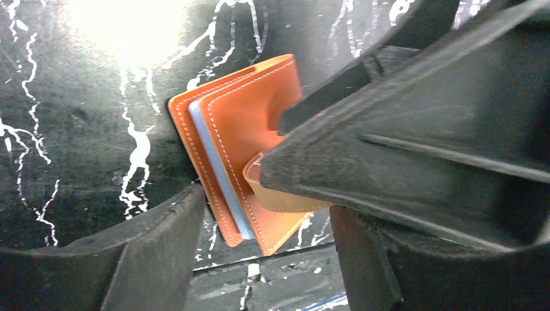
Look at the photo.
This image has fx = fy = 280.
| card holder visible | YES |
